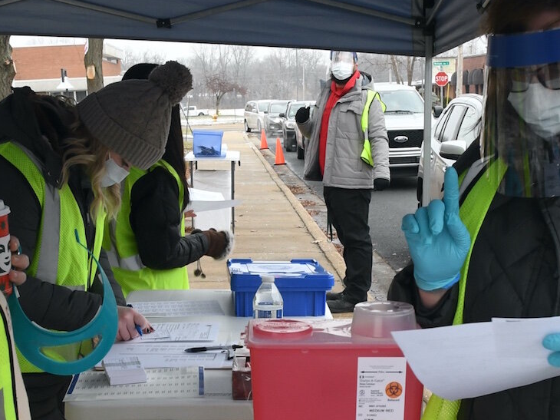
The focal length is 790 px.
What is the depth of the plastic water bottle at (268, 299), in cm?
298.6
